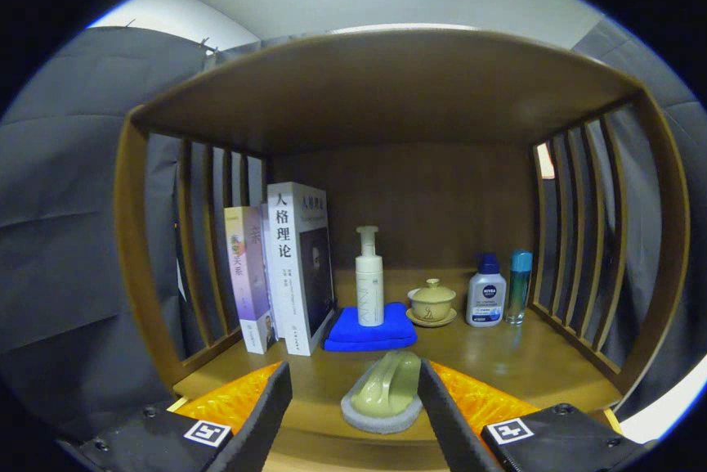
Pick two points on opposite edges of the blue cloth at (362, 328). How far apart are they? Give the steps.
Real size ≈ 12.1 cm
Opposite edges: (330, 332), (411, 323)
Size in pixels = √((411 - 330)² + (332 - 323)²) = 81 px
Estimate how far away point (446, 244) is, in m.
0.47
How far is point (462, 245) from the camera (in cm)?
46.8
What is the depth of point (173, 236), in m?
0.69
